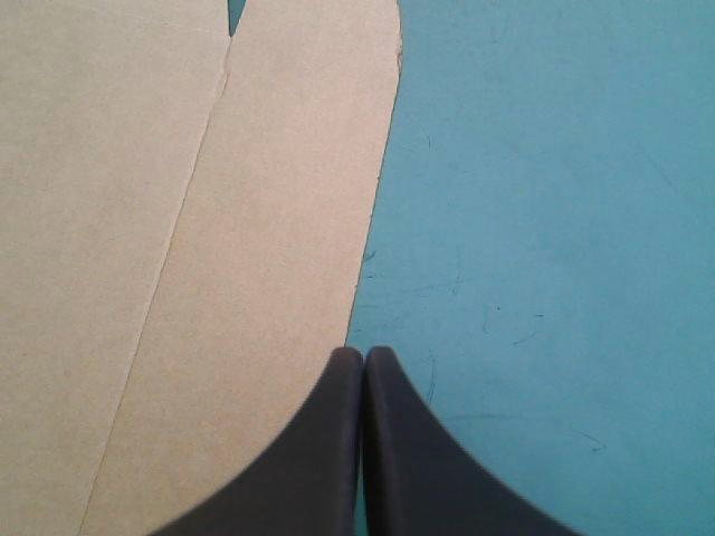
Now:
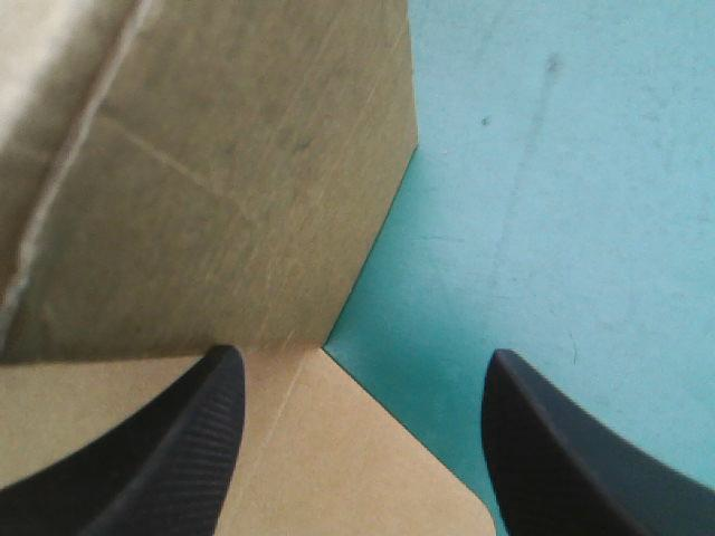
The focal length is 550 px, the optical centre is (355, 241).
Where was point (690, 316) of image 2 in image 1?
[498, 99]
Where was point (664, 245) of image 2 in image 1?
[471, 59]
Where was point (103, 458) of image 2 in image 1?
on the gripper
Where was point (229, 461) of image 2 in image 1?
on the gripper
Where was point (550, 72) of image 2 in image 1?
out of view
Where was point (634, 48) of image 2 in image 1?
out of view
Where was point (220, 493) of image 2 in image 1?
on the gripper
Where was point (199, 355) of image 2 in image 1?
on the gripper
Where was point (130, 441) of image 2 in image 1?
on the gripper
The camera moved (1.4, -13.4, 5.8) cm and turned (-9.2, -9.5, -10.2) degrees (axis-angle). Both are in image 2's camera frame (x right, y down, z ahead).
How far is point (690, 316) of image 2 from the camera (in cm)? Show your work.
In image 1: (498, 99)
Lens distortion: small
Corrected for the turn = (498, 99) rotated by (9.2, 9.5, 10.2) degrees = (647, 28)
Parallax in y = 28 - 316 = -288 px
Pixels from centre = 28 - 241 = -213 px
Depth = (focal length × move down - pixels from centre × move ahead) / parallax = (550 × (-13.4) - (-213) × 5.8) / (-288) = (-7370 - (-1235.4)) / (-288) = -6134.6 / (-288) = 21.3 cm
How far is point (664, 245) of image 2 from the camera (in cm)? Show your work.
In image 1: (471, 59)
Lens distortion: small
Corrected for the turn = (471, 59) rotated by (9.2, 9.5, 10.2) degrees = (626, -23)
Parallax in y = -23 - 245 = -268 px
Pixels from centre = -23 - 241 = -264 px
Depth = (focal length × move down - pixels from centre × move ahead) / parallax = (550 × (-13.4) - (-264) × 5.8) / (-268) = (-7370 - (-1531.2)) / (-268) = -5838.8 / (-268) = 21.8 cm
